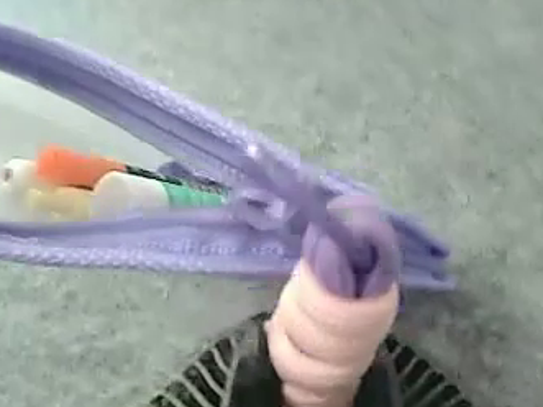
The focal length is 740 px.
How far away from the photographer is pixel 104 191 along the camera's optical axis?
8.32 inches

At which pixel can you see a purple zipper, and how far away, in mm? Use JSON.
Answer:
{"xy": [109, 242], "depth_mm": 144}

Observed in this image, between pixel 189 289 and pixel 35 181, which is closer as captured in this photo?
pixel 35 181

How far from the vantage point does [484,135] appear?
0.366m

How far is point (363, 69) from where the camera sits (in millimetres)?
426

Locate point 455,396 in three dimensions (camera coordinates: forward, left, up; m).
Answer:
(0.106, -0.027, -0.028)

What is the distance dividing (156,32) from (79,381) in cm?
26.1

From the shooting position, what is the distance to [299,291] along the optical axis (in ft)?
0.370

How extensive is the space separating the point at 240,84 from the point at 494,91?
0.147m

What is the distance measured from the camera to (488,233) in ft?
1.053

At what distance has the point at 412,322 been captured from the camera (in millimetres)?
297

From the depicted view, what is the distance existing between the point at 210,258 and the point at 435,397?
5.1cm

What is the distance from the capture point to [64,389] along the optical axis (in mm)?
313

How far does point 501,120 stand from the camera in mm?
372

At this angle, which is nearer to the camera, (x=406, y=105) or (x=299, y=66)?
(x=406, y=105)

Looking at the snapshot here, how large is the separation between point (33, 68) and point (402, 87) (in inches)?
11.29

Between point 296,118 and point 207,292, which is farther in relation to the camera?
point 296,118

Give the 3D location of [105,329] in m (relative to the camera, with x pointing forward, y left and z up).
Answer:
(0.330, 0.070, -0.054)
